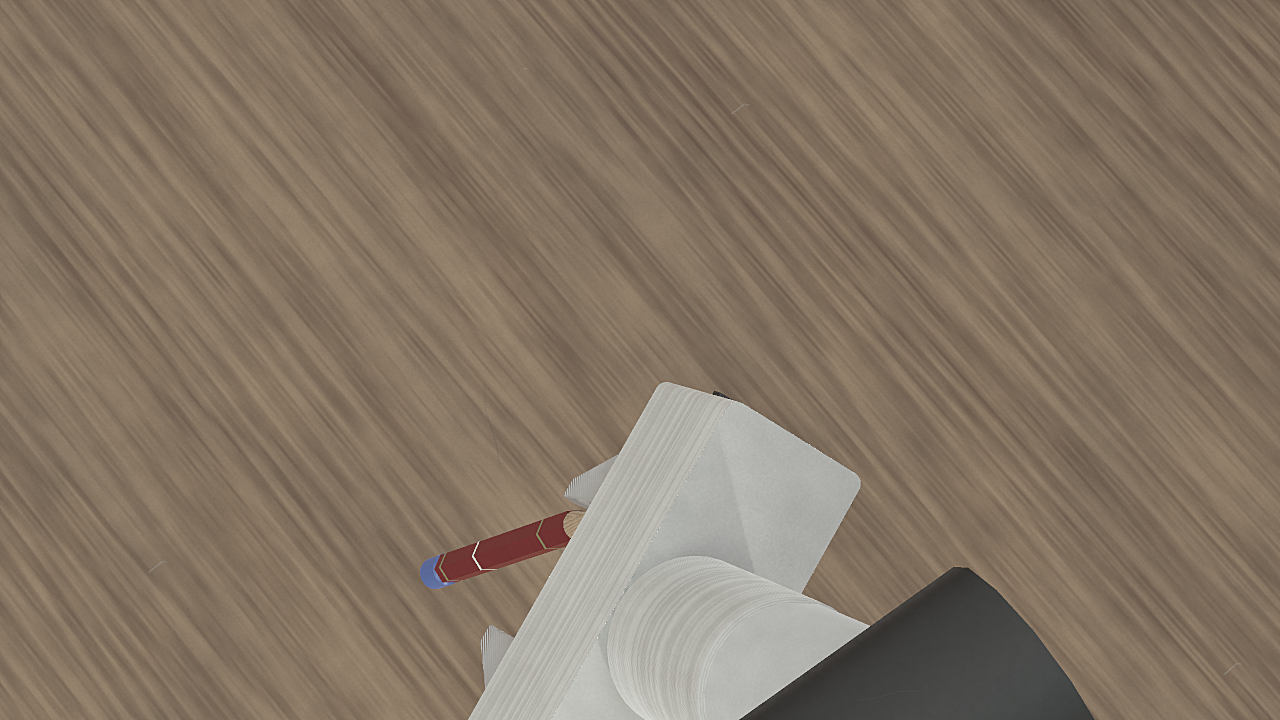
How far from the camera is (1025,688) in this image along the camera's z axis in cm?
61.1

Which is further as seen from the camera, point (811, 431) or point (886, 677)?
point (811, 431)

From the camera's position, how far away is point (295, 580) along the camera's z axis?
4.004ft

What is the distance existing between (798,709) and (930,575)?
60.8cm

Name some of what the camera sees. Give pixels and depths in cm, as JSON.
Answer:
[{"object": "pencil", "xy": [501, 550], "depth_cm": 90.4}]

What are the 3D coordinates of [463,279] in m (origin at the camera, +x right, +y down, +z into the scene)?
(-0.076, -0.034, 1.253)

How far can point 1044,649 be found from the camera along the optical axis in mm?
613

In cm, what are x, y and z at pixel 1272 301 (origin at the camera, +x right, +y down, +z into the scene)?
(27.1, -2.5, 125.2)

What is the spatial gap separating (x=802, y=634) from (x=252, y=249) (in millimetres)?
630

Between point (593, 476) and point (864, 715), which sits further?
point (593, 476)

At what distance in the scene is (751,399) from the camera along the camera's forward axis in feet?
4.07

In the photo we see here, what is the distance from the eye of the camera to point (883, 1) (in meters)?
1.29

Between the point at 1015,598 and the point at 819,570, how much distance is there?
8.2 cm

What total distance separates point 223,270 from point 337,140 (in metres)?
0.07

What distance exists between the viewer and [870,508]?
1229 mm

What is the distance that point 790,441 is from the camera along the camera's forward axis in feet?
2.53

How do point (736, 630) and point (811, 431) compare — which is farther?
point (811, 431)

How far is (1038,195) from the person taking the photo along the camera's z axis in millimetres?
1264
